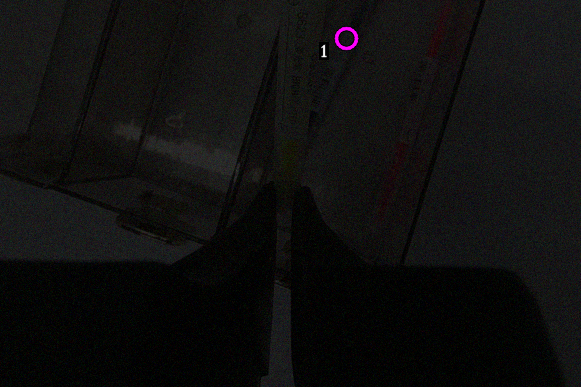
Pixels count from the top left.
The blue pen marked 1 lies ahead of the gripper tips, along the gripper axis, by 11.0 centimeters.
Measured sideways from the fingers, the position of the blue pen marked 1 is 3.1 centimeters to the right.
